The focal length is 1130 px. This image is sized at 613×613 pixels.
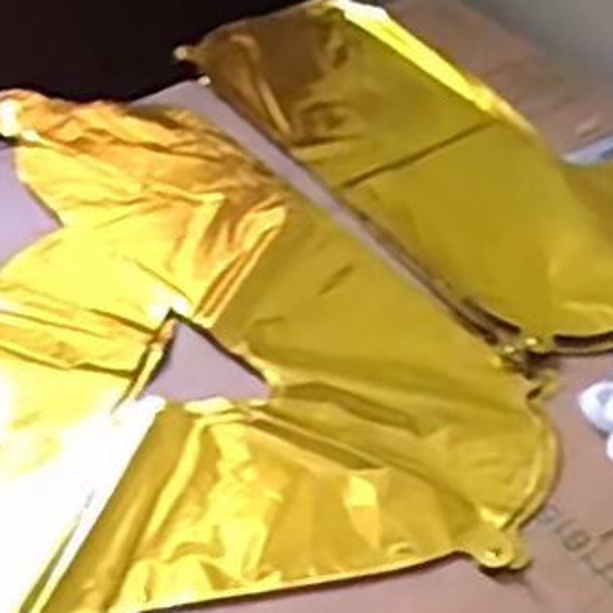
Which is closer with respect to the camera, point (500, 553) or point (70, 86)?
point (500, 553)

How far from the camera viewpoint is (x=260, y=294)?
593mm

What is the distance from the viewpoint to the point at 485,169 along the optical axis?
65.9 cm

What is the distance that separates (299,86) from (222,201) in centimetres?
21.2

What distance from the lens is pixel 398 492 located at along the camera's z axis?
1.614 ft

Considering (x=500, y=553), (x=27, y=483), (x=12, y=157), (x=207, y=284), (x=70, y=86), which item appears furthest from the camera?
(x=70, y=86)

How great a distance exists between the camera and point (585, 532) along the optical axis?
0.482 m

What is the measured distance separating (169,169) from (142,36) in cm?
11.8

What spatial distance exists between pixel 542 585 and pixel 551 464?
0.064 metres

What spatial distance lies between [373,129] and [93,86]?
189mm

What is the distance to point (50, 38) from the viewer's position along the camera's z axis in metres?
0.714

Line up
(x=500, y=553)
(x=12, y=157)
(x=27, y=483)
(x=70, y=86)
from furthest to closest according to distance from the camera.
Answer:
(x=70, y=86)
(x=12, y=157)
(x=27, y=483)
(x=500, y=553)

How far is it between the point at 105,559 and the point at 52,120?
33.9 centimetres

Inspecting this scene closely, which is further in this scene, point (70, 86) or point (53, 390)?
point (70, 86)

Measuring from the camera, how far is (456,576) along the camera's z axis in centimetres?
46.3

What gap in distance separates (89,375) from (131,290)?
5.7cm

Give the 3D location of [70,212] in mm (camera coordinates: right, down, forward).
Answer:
(-131, -51, 641)

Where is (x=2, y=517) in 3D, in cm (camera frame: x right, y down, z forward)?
(-13.8, 9.6, 50.7)

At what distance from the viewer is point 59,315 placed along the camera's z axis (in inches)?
22.70

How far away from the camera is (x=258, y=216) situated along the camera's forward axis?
633mm

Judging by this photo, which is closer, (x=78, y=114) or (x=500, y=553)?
(x=500, y=553)

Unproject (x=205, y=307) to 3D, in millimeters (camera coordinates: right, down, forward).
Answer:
(-52, 1, 583)

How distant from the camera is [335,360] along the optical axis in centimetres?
55.4
